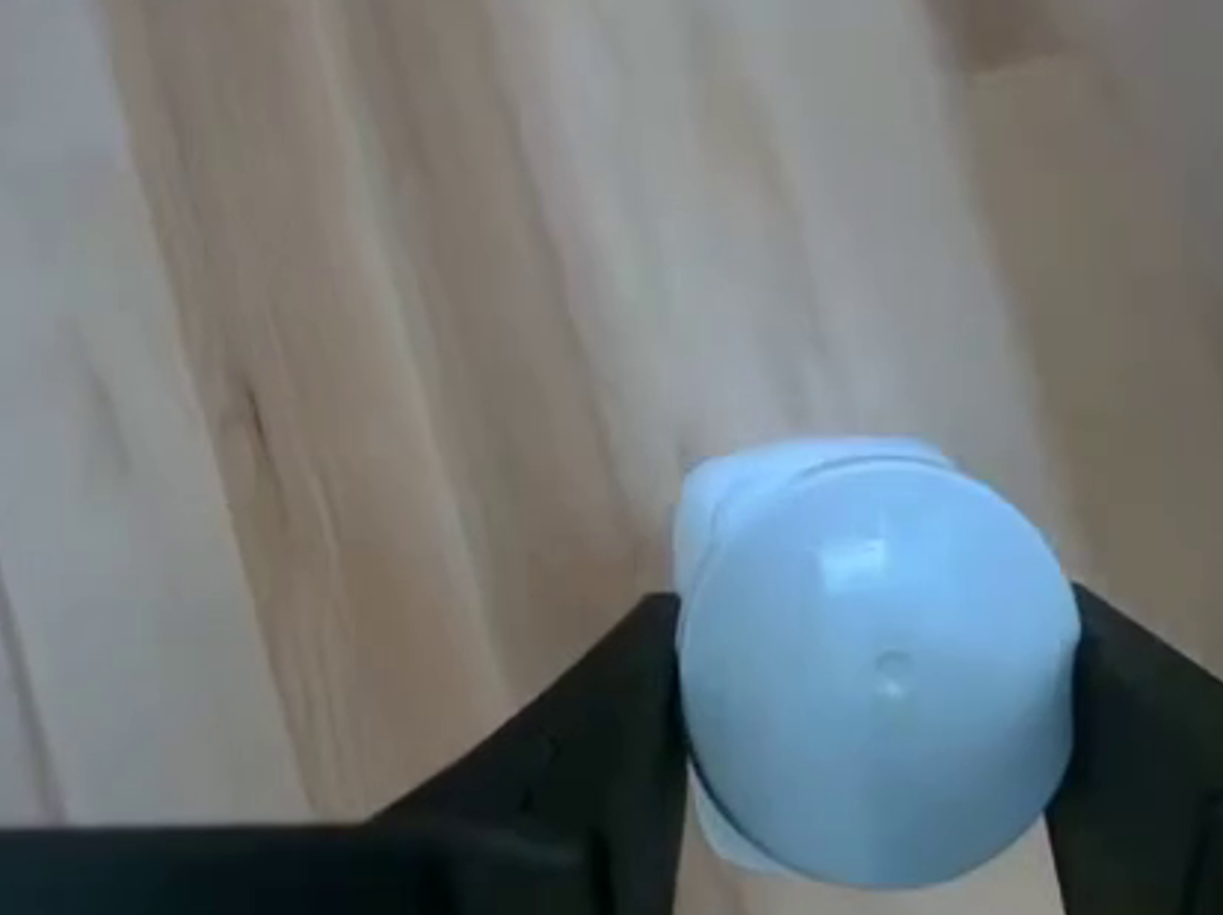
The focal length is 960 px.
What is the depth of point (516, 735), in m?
0.071
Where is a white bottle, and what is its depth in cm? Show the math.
Location: (878, 641)
Endpoints: (682, 663), (1070, 663)
Span in the image = 1070 - 682 = 388 px
Real span ≈ 3.5 cm
Depth = focal length * real span / span in the image = 960 * 3.5 / 388 = 8.7 cm
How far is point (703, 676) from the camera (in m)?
0.084
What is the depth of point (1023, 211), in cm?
22.2
